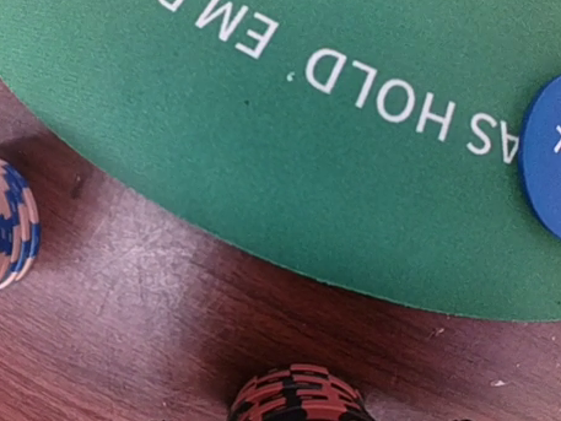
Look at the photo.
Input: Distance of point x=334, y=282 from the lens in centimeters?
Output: 10.3
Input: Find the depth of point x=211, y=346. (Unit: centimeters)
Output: 11.0
